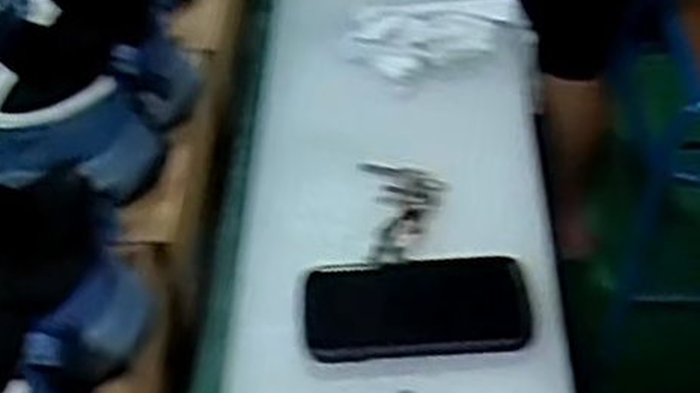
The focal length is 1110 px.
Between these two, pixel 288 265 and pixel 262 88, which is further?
pixel 262 88

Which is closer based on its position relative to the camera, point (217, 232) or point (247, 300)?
point (247, 300)

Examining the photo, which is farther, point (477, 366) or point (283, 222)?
point (283, 222)

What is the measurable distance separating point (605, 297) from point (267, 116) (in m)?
1.042

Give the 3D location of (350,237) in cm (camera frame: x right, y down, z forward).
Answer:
(0.0, 3.2, 86.9)

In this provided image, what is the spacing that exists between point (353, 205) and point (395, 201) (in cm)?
3.8

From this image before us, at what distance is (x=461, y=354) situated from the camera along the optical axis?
31.01 inches

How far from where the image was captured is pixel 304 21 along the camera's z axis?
1.154 m

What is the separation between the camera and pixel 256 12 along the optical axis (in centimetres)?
113.6

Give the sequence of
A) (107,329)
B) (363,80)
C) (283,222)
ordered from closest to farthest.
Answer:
1. (107,329)
2. (283,222)
3. (363,80)

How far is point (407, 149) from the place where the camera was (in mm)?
965

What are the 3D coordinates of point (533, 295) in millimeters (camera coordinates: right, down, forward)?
(135, 73, 824)

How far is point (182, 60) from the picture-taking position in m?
0.900

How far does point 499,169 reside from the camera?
967 millimetres

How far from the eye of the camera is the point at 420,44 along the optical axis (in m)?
1.068

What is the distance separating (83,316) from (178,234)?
0.440 feet

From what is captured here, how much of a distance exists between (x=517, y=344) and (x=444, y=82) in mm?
328

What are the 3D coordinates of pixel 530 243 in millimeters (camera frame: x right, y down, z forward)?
(137, 36, 856)

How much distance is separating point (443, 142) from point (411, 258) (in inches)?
5.91

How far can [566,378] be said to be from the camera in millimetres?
782

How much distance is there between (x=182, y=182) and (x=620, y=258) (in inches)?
47.10

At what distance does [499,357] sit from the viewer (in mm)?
783

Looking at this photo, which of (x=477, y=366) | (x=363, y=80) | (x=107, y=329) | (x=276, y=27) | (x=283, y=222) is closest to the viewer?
(x=107, y=329)
